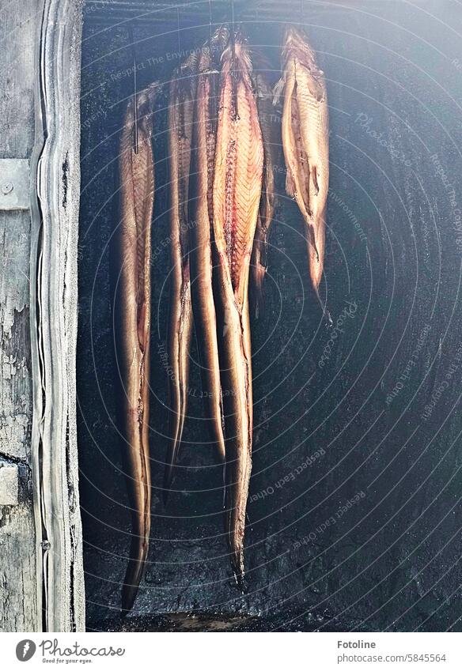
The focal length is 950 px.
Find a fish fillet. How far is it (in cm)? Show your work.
Pixel: (236, 273)
Endpoints: (236, 40), (236, 578)
Size in pixels = 578 − 40 = 538 px
Actual size ≈ 78.0 cm
Distance from the camera = focal length × actual size ÷ size in pixels = 950 × 78.0 ÷ 538 = 137.7 cm
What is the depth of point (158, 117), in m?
1.393
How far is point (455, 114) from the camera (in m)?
1.438
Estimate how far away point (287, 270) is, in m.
1.406
